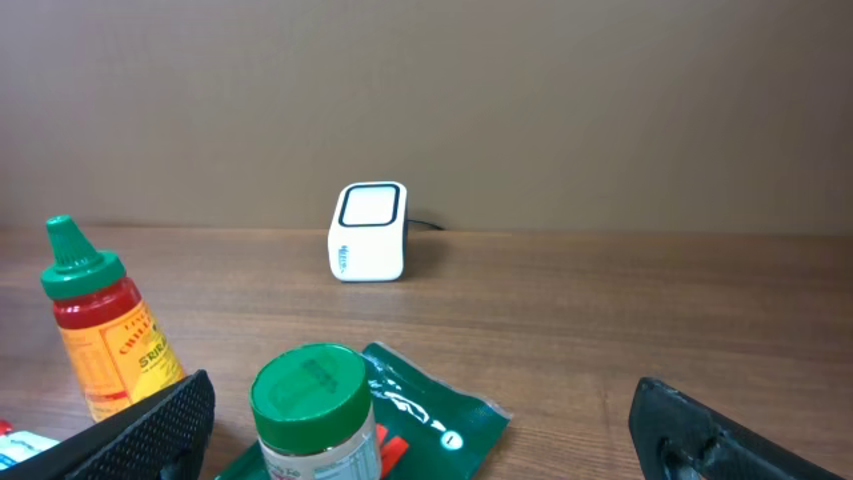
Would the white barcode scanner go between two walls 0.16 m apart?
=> yes
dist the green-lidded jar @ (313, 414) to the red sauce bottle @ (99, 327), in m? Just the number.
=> 0.147
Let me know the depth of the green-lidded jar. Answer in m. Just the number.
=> 0.219
